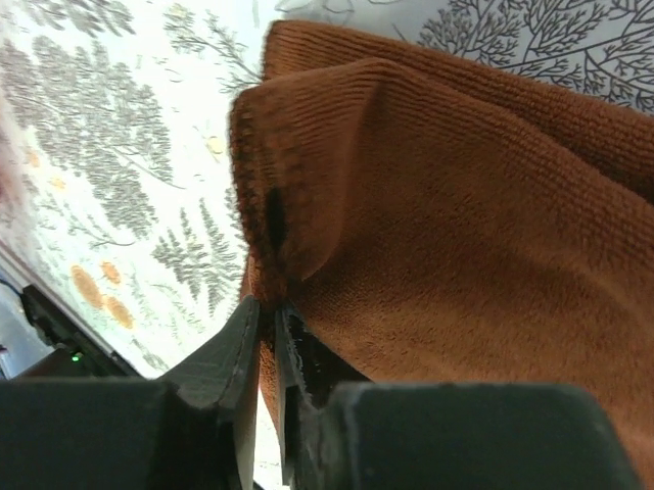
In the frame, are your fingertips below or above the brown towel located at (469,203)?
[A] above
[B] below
[B] below
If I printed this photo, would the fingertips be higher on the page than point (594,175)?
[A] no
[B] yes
[A] no
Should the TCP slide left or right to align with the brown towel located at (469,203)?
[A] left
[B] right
[B] right
